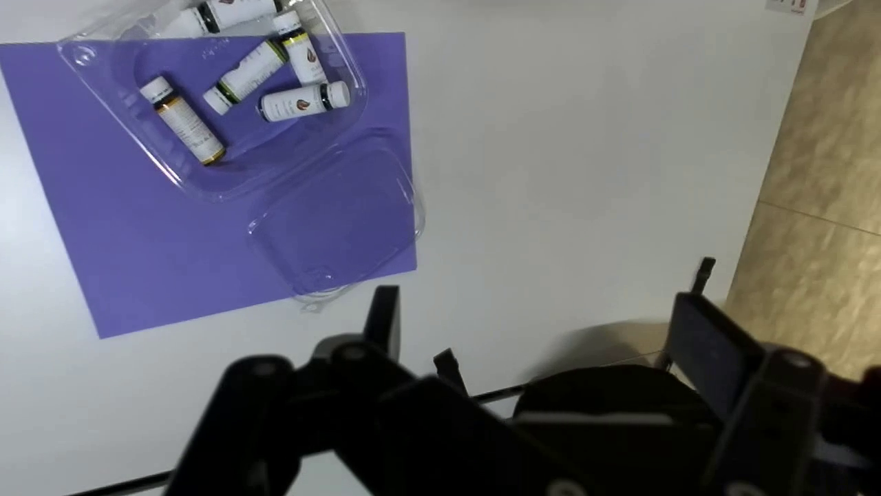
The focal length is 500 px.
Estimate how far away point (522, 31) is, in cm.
55.7
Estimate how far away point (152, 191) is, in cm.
45.6
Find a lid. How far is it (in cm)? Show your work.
Position in the image: (336, 218)
Edge pixels: (263, 256), (414, 190)
Size in the image = √((414 - 263)² + (256 - 190)²) = 165 px
Actual size ≈ 17.5 cm
Distance = focal length · actual size / size in the image = 500 · 17.5 / 165 = 53.0 cm
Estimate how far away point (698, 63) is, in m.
0.69
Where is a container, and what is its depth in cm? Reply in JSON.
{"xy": [213, 184], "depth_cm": 47.5}
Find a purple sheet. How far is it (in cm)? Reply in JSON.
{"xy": [76, 206], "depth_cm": 43.5}
